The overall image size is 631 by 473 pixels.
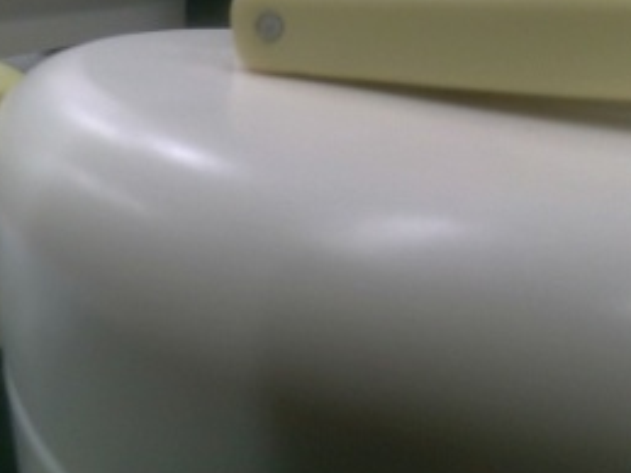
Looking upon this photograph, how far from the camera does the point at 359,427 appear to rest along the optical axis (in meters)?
0.05

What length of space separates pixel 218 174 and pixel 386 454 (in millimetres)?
30

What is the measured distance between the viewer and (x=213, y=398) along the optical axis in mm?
48

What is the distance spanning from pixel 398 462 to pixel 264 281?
0.77 inches

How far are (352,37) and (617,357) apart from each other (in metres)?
0.04

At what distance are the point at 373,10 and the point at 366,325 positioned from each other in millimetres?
36

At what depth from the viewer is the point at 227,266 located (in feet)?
0.15

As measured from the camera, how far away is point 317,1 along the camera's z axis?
6.1cm

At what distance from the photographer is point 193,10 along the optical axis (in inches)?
52.95

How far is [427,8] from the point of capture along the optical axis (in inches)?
2.30

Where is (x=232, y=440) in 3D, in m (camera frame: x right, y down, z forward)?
(-0.008, 0.019, 0.049)

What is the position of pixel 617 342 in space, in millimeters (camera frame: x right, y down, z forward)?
(24, 9, 44)

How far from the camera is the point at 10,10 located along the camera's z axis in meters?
1.17

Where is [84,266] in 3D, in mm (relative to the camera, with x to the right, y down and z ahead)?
(-22, 3, 50)

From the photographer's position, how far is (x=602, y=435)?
0.04 metres

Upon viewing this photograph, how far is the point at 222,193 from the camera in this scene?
1.93 inches
